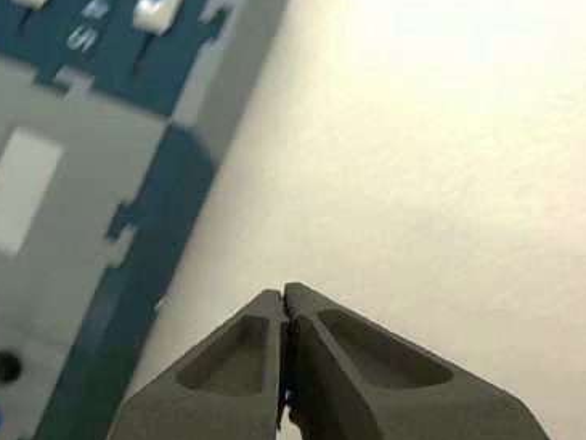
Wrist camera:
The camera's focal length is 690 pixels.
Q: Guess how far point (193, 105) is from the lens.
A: Around 27.1cm.
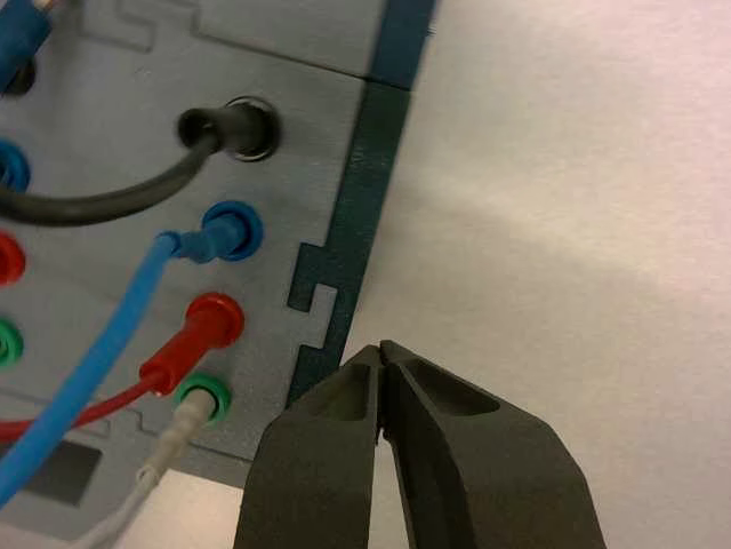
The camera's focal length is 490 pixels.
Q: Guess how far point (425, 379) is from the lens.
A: Around 10.8cm.
